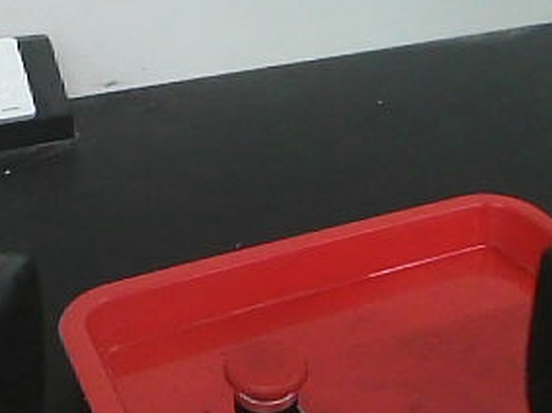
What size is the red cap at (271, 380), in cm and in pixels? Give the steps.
Actual span ≈ 3.4 cm
Edges: (253, 341), (284, 408)
Span in pixels = sqrt((284 - 253)^2 + (408 - 341)^2) = 74 px
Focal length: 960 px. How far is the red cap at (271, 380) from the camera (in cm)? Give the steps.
Distance from the camera = focal length * actual span / span in pixels = 960 * 3.4 / 74 = 44.1 cm
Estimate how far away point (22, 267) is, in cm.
11.3
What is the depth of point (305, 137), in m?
0.844
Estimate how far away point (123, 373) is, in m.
0.545
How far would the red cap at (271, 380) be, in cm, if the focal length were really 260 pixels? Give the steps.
Distance from the camera = focal length * actual span / span in pixels = 260 * 3.4 / 74 = 11.9 cm
